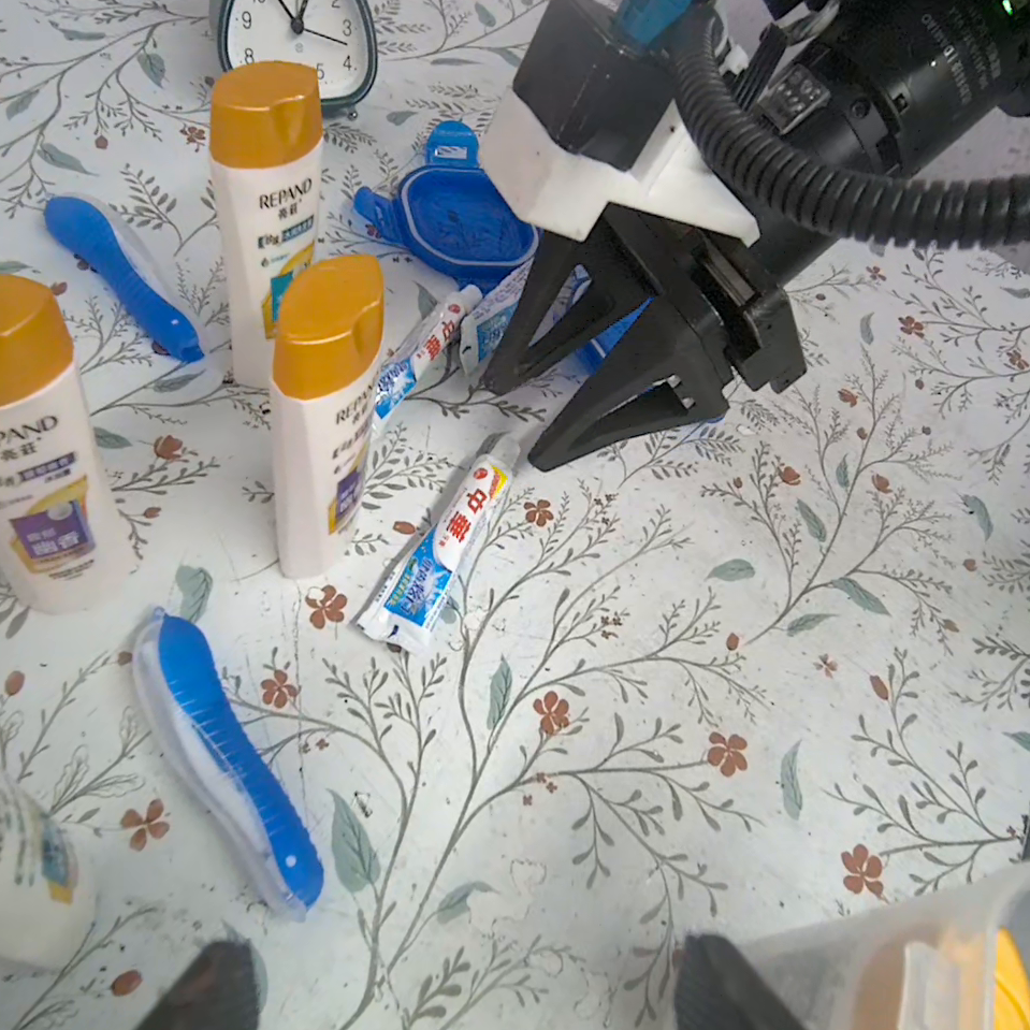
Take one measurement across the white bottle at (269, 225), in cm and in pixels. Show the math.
Real size ≈ 3.4 cm
Endpoints: (219, 225), (316, 225)
Size in the image = 316 − 219 = 97 px
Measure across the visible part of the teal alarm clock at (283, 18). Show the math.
Real size ≈ 8.2 cm
Endpoints: (212, 18), (371, 18)
Size in the image = 371 − 212 = 159 px
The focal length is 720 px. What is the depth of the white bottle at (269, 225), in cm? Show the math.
Depth = focal length × real size / size in the image = 720 × 3.4 / 97 = 25.2 cm
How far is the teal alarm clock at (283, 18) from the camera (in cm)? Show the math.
Depth = focal length × real size / size in the image = 720 × 8.2 / 159 = 37.1 cm
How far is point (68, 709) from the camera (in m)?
0.239
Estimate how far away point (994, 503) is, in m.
0.392
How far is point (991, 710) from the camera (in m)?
0.323
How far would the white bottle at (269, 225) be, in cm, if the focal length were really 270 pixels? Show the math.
Depth = focal length × real size / size in the image = 270 × 3.4 / 97 = 9.5 cm
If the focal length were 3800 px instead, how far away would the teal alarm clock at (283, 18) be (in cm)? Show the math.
Depth = focal length × real size / size in the image = 3800 × 8.2 / 159 = 196.0 cm
